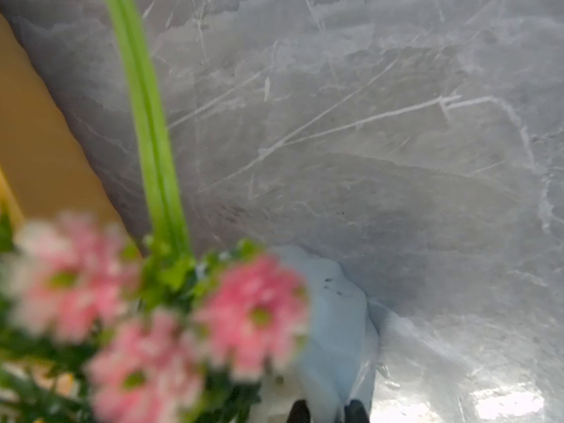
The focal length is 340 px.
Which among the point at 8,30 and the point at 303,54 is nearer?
the point at 303,54

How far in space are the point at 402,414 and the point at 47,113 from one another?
235 millimetres

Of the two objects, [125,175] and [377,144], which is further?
[125,175]

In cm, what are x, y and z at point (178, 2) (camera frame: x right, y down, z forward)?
(-5.5, -10.7, 20.1)

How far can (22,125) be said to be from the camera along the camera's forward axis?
0.171 metres

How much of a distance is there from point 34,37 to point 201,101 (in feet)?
0.408

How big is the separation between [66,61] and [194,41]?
0.087 metres

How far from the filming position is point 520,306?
5.26 inches

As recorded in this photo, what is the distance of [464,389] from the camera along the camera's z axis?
5.51 inches

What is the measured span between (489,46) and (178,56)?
6.28 inches

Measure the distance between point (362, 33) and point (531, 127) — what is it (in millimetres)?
88

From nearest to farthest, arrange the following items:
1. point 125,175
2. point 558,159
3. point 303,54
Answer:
point 558,159 → point 303,54 → point 125,175

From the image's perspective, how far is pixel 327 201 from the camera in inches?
6.55

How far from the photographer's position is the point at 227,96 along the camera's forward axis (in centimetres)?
18.8

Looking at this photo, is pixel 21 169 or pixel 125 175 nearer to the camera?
pixel 21 169

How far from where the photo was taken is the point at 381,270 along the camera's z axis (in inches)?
6.12

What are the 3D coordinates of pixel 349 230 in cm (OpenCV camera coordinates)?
(3.4, 0.9, 16.2)

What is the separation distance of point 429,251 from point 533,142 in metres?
0.062

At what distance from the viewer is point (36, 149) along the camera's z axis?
0.557 feet

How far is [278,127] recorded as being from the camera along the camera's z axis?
177 mm

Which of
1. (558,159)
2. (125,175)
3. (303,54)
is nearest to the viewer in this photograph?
(558,159)

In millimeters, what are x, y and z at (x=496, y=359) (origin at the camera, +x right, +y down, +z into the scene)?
(96, 61, 136)

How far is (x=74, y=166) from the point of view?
0.640 ft
